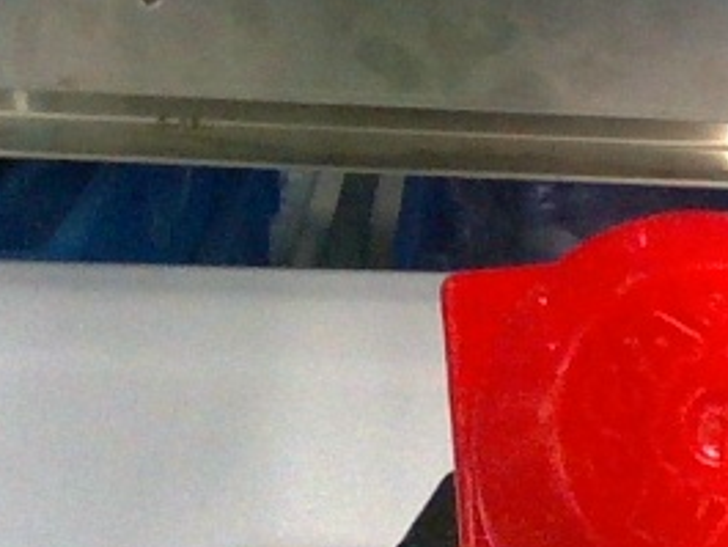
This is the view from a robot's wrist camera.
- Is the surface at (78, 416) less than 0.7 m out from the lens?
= Yes
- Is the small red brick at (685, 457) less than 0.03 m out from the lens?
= No
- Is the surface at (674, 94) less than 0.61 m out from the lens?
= Yes
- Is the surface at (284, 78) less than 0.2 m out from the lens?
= No
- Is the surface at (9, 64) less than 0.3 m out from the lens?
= No
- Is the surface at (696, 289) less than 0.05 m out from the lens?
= No
